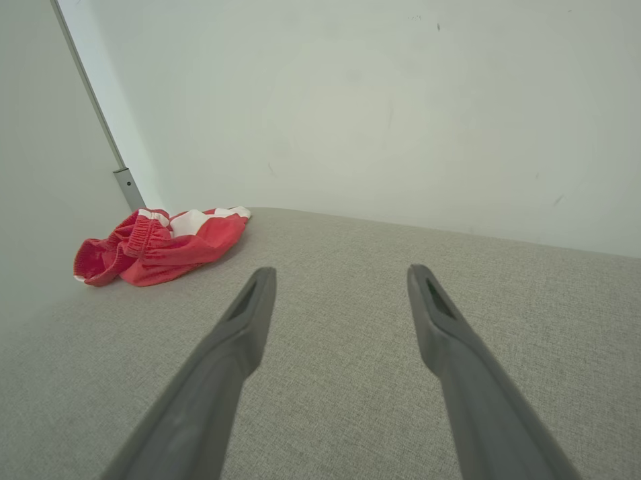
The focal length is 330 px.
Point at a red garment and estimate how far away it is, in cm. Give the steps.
Location: (156, 246)
Edges: (160, 210), (162, 282)
Size in the image = √((162 - 160)² + (282 - 210)²) = 72 px
Physical size ≈ 8.5 cm
Distance = focal length · physical size / size in the image = 330 · 8.5 / 72 = 39.0 cm
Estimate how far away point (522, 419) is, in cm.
6.1
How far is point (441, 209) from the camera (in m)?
0.593
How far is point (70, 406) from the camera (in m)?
0.261
